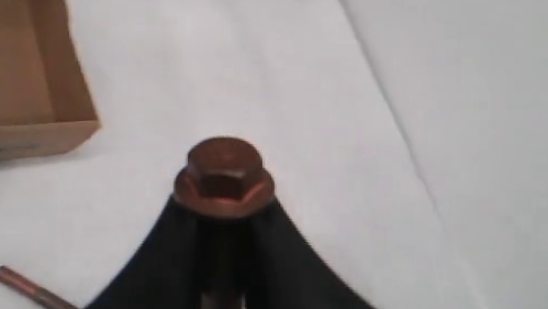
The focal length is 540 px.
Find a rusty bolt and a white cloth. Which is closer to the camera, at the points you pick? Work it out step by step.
Rusty bolt: pixel (223, 181), depth ≈ 10.0 cm
White cloth: pixel (197, 52), depth ≈ 54.9 cm
Comparison: 10.0 < 54.9
Answer: rusty bolt
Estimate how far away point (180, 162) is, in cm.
46.8
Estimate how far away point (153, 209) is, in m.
0.427
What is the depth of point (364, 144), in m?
0.682
